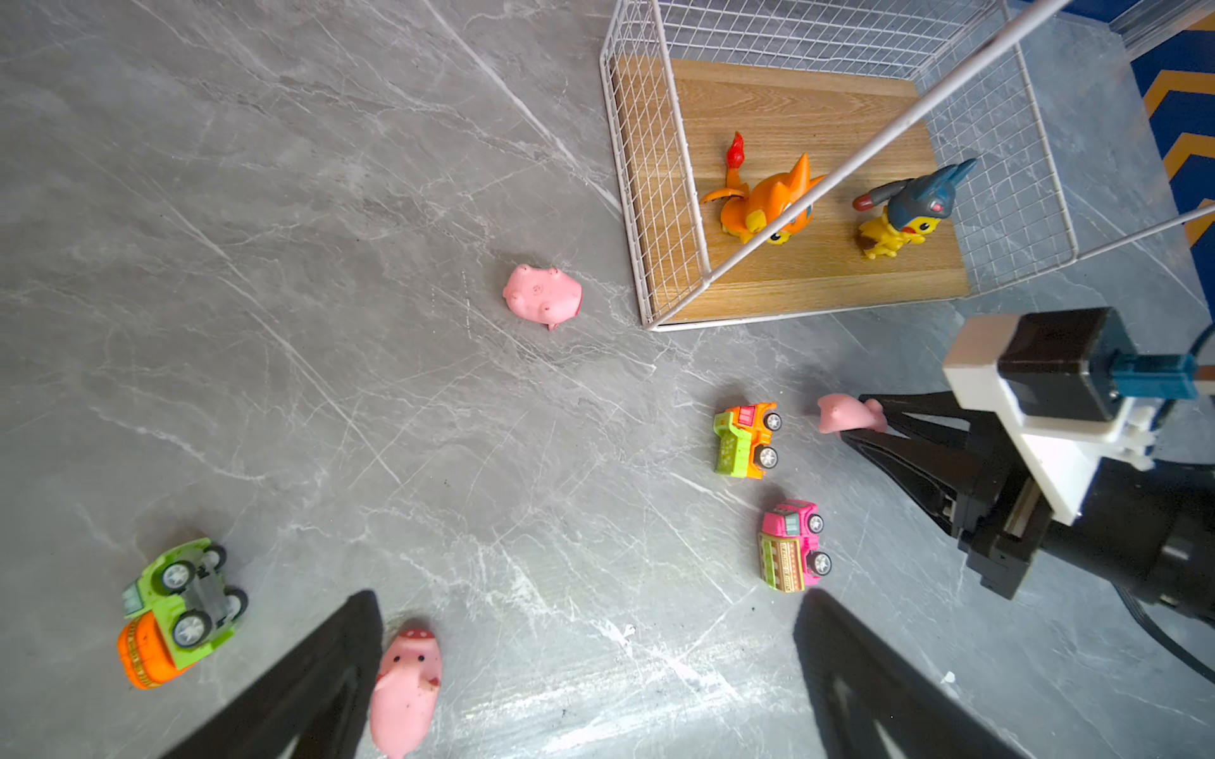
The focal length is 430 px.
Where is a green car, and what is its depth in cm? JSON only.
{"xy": [179, 589], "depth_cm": 18.6}
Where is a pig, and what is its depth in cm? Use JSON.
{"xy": [542, 293], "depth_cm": 24.8}
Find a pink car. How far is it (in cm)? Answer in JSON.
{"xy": [795, 562], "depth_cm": 26.2}
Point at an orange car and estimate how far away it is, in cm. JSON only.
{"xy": [744, 425], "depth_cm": 27.1}
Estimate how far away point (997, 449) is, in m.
0.21
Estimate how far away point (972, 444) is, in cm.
24.6
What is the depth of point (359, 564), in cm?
22.6
